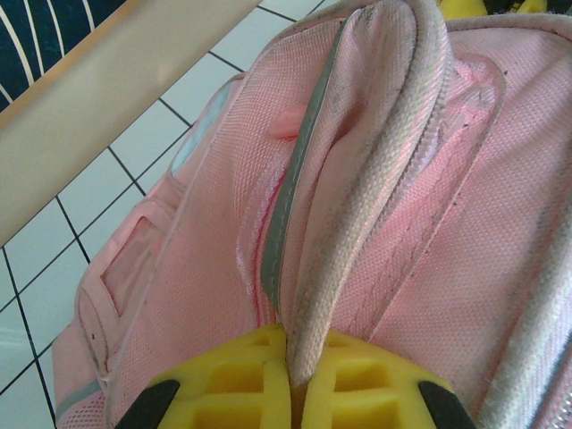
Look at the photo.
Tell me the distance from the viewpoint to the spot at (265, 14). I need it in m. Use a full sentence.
From where the picture was taken, the spot at (265, 14) is about 0.501 m away.
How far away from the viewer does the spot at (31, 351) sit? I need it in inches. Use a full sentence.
Looking through the camera, the spot at (31, 351) is about 15.1 in away.
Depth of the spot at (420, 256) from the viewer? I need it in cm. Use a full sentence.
Looking through the camera, the spot at (420, 256) is about 9.1 cm away.
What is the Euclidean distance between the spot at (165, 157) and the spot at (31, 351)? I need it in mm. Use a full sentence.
The spot at (31, 351) lies at a distance from the spot at (165, 157) of about 263 mm.
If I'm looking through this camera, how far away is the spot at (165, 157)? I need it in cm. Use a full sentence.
Along the camera's viewing axis, the spot at (165, 157) is 44.3 cm out.
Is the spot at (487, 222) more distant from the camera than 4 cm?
Yep.
